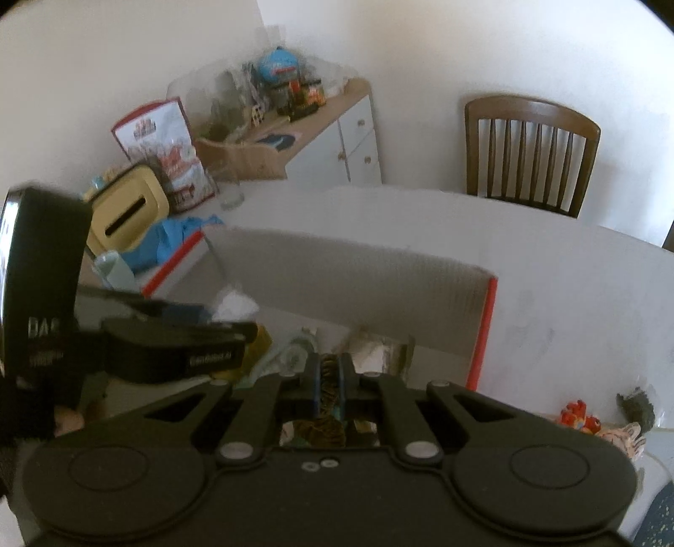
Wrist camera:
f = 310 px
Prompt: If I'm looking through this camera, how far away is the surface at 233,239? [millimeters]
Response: 291 millimeters

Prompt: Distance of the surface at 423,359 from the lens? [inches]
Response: 10.6 inches

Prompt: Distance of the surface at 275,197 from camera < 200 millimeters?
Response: nope

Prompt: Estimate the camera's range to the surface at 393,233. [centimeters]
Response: 39.9 centimeters

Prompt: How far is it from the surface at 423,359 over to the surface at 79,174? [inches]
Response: 28.1 inches

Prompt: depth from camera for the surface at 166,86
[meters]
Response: 0.600 meters

